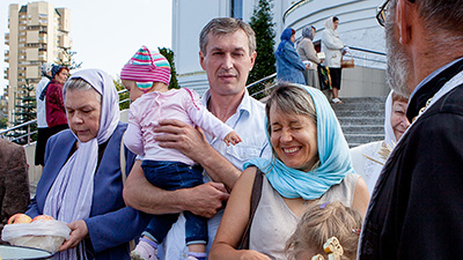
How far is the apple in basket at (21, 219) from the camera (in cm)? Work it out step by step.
Endpoints: (7, 220), (32, 219)
Actual size ≈ 13.2 cm
Size in the image = sqrt((32 - 7)^2 + (220 - 219)^2) = 25 px
Focal length ≈ 580 px
Depth = focal length * actual size / size in the image = 580 * 13.2 / 25 = 306.2 cm
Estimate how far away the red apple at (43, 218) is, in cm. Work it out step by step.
Endpoints: (32, 220), (55, 220)
Actual size ≈ 12.4 cm
Size in the image = 55 - 32 = 23 px
Depth = focal length * actual size / size in the image = 580 * 12.4 / 23 = 312.7 cm
